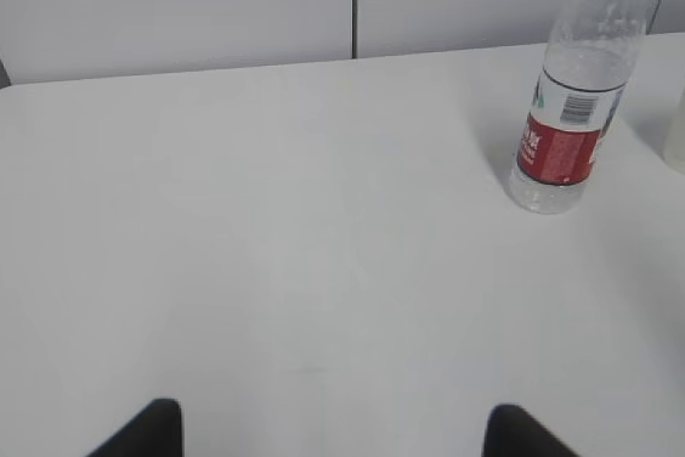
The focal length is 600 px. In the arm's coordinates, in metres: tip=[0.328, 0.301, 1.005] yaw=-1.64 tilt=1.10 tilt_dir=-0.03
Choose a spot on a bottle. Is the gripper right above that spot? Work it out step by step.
Bottle: at (598, 35)
Going straight down, the gripper lands: below the image
Gap right in the image ~ 0.168 m
Gap up in the image ~ 0.327 m
Image right, in the arm's axes = (cos(yaw), sin(yaw)) = (cos(-1.64), sin(-1.64)) = (-0.069, -0.998)
Image up, in the arm's axes = (-sin(yaw), cos(yaw)) = (0.998, -0.069)
Move = gap right * image right + gap up * image up = 0.168 * (-0.069, -0.998) + 0.327 * (0.998, -0.069) = (0.315, -0.190) m
New position = tip + move = (0.328, 0.301) + (0.315, -0.190) = (0.643, 0.111) m
Distance to move = sqrt(0.315**2 + (-0.190)**2) = 0.368 m
Lined up (within 0.02 m)? 0.368 >= 0.02, so no
